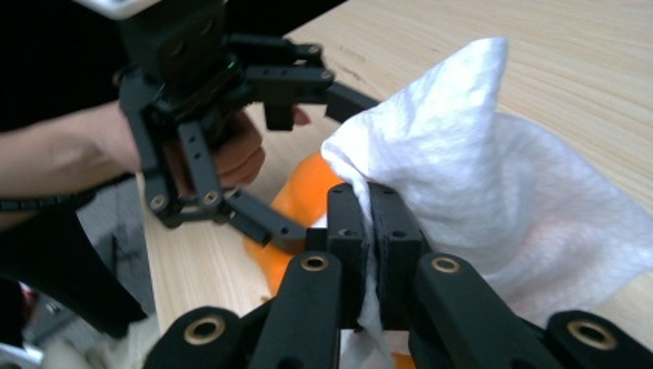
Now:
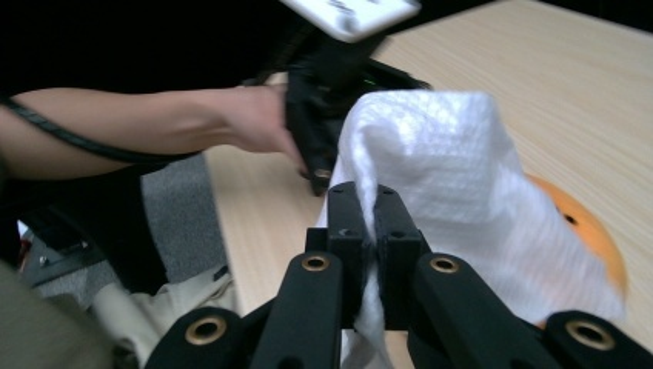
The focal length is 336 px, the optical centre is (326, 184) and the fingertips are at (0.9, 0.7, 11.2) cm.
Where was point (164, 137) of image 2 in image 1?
[49, 177]
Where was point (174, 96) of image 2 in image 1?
[45, 127]
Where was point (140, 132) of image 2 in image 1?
[20, 177]
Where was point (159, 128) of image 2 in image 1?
[39, 168]
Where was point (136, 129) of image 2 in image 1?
[14, 174]
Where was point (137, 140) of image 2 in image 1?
[21, 186]
